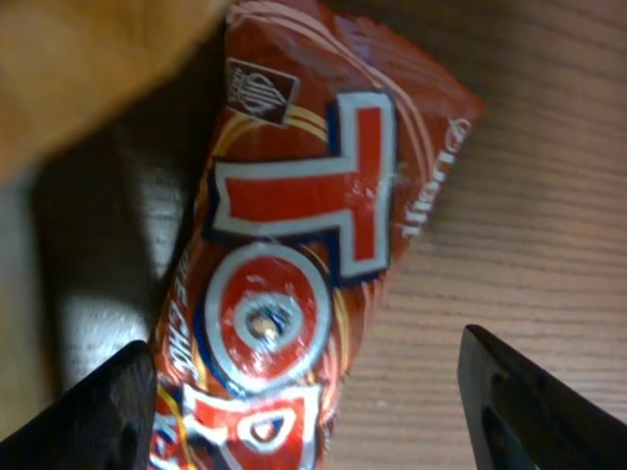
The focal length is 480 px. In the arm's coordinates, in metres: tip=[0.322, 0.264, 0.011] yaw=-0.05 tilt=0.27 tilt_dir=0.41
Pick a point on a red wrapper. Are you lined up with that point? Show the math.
Red wrapper: at (297, 248)
Where the gripper would land: (291, 378)
Offset right in the picture ≈ 0.001 m
Offset up in the picture ≈ 0.028 m
Picture right, in the arm's axes = (cos(yaw), sin(yaw)) = (cos(-0.05), sin(-0.05)) = (0.999, -0.050)
Picture up, in the arm's axes = (-sin(yaw), cos(yaw)) = (0.050, 0.999)
Move = offset right × picture right + offset up × picture up = 0.001 × (0.999, -0.050) + 0.028 × (0.050, 0.999) = (0.002, 0.028) m
New position = tip + move = (0.322, 0.264) + (0.002, 0.028) = (0.324, 0.292) m
Distance to move = √(0.002² + 0.028²) = 0.028 m
Lined up (within 0.02 m)? 0.028 ≥ 0.02, so no
